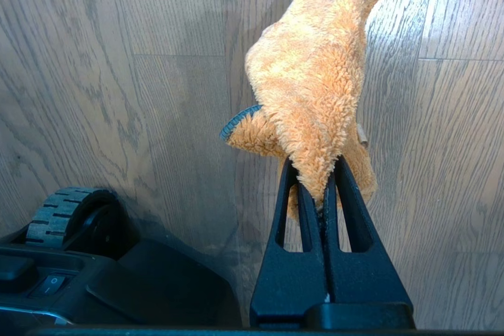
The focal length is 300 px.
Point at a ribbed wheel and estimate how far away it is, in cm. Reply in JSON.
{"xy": [59, 218], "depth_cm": 39.2}
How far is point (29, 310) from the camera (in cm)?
29.1
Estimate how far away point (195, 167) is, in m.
0.461
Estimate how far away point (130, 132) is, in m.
0.444
